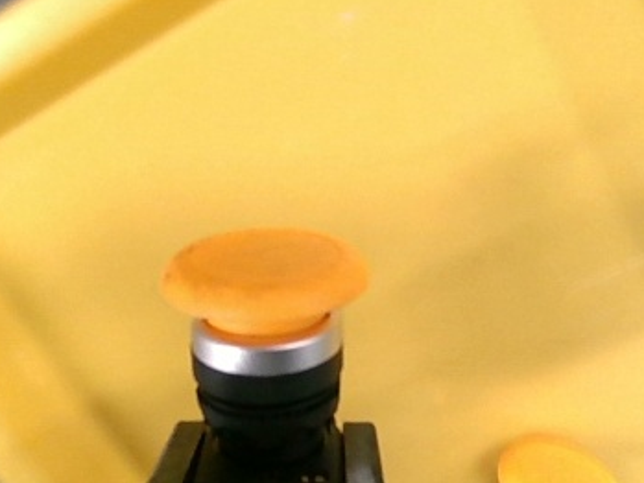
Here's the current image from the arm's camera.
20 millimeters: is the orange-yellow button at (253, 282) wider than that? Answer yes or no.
yes

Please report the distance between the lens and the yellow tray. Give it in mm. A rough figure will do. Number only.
199

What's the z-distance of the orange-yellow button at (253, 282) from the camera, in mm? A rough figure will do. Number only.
128

